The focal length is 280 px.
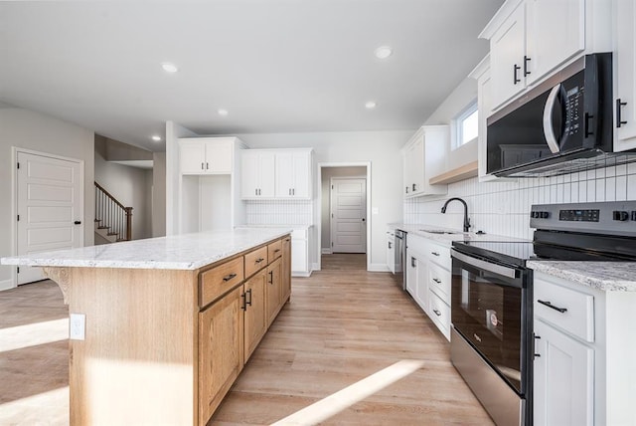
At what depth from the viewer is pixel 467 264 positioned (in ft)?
5.72

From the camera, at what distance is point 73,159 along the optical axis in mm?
4895

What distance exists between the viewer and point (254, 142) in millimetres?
5430

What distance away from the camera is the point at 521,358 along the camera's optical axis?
4.09 ft

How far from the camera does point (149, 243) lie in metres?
1.83

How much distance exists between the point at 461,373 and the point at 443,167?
2.58m

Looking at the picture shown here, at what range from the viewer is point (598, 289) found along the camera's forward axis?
34.0 inches

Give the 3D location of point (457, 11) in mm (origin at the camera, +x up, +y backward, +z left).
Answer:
(1509, -2086, -1047)

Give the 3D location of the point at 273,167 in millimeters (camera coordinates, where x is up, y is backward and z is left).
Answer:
(798, -4906, 780)

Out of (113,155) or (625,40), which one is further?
(113,155)

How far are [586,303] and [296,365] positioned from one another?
1.71m

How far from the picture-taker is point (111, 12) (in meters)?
2.12

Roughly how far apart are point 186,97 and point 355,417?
394cm

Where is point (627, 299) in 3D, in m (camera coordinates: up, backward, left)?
(-0.26, -0.86, -0.95)

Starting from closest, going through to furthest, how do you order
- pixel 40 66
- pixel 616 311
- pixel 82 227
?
pixel 616 311, pixel 40 66, pixel 82 227

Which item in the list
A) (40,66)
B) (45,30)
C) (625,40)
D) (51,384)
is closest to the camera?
(625,40)

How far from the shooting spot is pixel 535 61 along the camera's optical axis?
4.93ft

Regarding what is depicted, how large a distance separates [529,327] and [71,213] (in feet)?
21.1

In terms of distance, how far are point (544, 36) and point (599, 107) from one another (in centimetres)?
55

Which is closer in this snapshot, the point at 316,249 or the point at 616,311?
the point at 616,311

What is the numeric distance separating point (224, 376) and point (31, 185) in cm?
496

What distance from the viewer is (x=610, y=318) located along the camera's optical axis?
2.82 feet

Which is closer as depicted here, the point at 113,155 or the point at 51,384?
the point at 51,384
